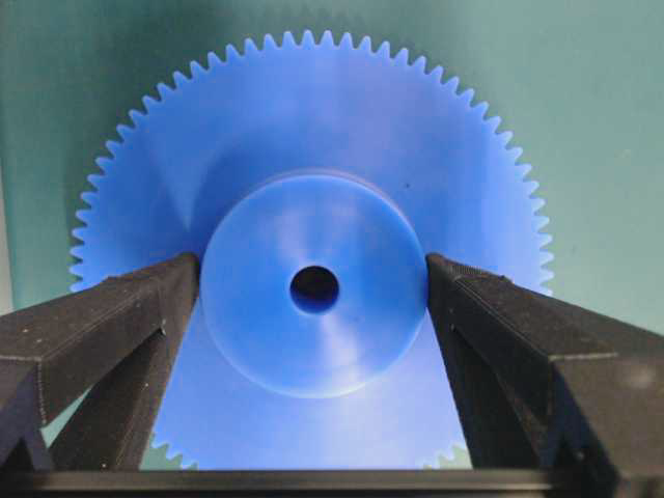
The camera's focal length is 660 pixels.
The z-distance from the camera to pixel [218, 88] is 16.2 centimetres.
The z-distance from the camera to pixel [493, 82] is 18.2 centimetres.
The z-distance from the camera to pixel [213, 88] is 16.2 centimetres.
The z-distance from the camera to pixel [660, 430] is 8.1 centimetres.
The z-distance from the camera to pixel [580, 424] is 8.8 centimetres.
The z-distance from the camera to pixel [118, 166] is 16.6 centimetres.
